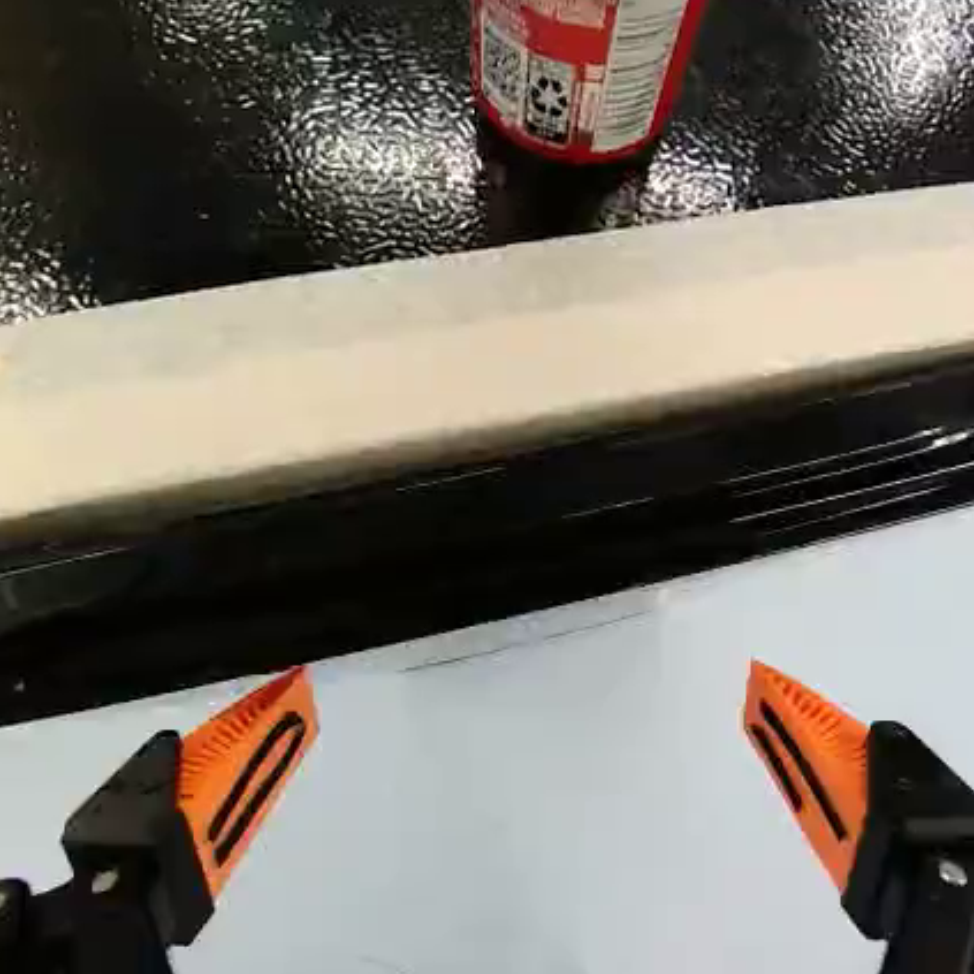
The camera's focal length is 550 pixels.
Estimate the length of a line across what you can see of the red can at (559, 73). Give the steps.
True size ≈ 5.5 cm
Edge pixels: (473, 73), (682, 73)
Size in the image = 682 - 473 = 209 px
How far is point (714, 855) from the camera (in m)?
0.888
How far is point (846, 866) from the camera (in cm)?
12.3
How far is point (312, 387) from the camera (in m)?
0.136
